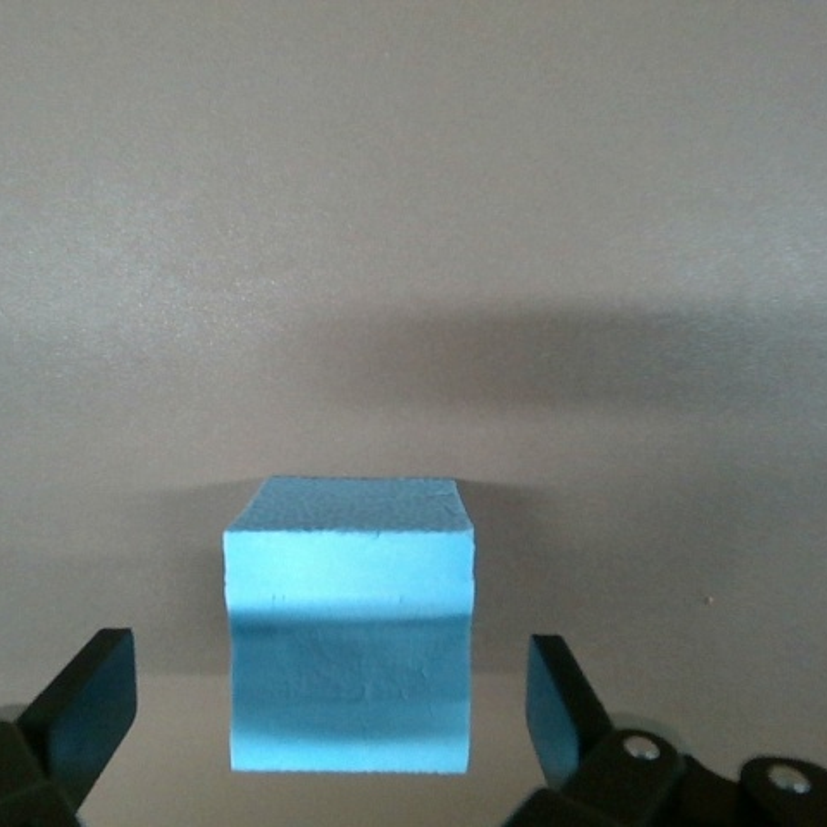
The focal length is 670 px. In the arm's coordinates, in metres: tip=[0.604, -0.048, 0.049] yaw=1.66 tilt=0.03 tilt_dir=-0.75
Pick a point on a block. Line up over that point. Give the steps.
Block: pixel (350, 638)
Spot straight below the gripper: (332, 673)
Gap right in the image ≈ 0.005 m
Gap up in the image ≈ 0.017 m
Image right, in the arm's axes = (cos(yaw), sin(yaw)) = (cos(1.66), sin(1.66)) = (-0.089, 0.996)
Image up, in the arm's axes = (-sin(yaw), cos(yaw)) = (-0.996, -0.089)
Move = gap right · image right + gap up · image up = 0.005 · (-0.089, 0.996) + 0.017 · (-0.996, -0.089) = (-0.017, 0.003) m
Target = tip + move = (0.604, -0.048) + (-0.017, 0.003) = (0.587, -0.045) m
Distance to move = √((-0.017)² + 0.003²) = 0.017 m
Lined up already (within 0.02 m)? 0.017 < 0.02, so yes
